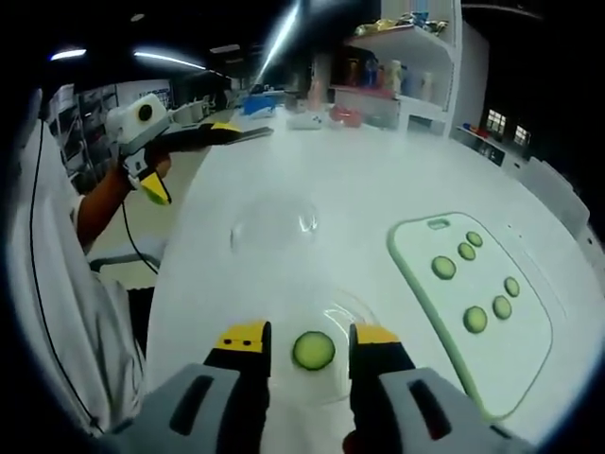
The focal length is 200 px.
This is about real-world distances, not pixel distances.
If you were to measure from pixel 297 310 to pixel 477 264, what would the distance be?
0.23m

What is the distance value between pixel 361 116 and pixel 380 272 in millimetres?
672

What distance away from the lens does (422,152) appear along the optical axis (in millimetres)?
521

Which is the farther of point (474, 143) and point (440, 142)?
point (474, 143)

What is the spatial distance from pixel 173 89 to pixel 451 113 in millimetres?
7368

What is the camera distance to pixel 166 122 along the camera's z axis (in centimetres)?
19.5

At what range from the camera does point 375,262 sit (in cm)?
20.5

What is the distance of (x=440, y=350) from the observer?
0.13m

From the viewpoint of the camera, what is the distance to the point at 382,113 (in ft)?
2.55

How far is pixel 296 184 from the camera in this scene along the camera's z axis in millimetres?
327

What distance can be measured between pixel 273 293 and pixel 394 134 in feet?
2.39

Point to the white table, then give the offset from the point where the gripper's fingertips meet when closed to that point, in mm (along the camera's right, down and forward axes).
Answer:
[378, 180], offset (111, -143, 223)

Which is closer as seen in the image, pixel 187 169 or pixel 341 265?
pixel 341 265

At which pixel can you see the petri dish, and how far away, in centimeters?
[317,355], 12.7 centimeters

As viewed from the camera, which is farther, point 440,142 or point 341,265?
point 440,142

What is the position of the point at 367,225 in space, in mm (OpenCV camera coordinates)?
(70, -2, 252)

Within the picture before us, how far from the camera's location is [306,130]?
63.0 centimetres

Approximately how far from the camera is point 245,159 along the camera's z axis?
420 mm

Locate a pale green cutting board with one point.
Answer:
[515, 364]

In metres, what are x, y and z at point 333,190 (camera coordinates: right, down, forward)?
(0.032, -0.059, 0.315)
